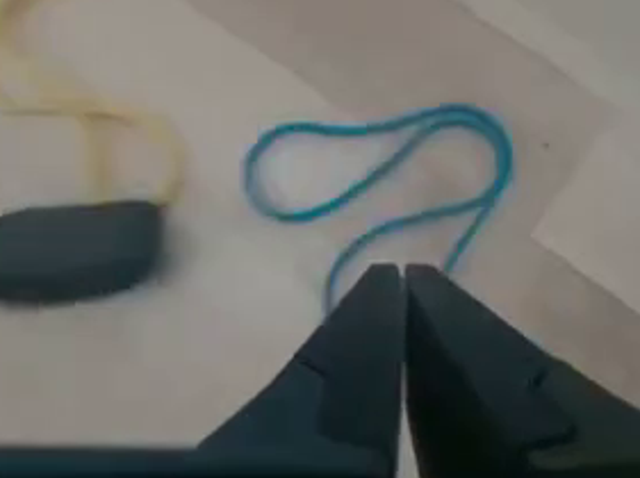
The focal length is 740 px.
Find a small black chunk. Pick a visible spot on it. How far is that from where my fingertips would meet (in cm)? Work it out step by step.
Where the fingertips would meet: at (399, 313), depth ≈ 10.9 cm
Small black chunk: at (64, 253), depth ≈ 19.6 cm
Ahead = object depth − fingertip depth = 19.6 − 10.9 = 8.7 cm
Right of the fingertips ≈ -8.0 cm
Down from the fingertips ≈ -0.1 cm
Total distance = √(ahead² + right² + down²) = √(8.7² + (-8.0)² + (-0.1)²) = 11.8 cm
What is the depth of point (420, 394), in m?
0.089
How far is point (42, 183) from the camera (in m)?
0.218
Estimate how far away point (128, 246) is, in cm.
19.5
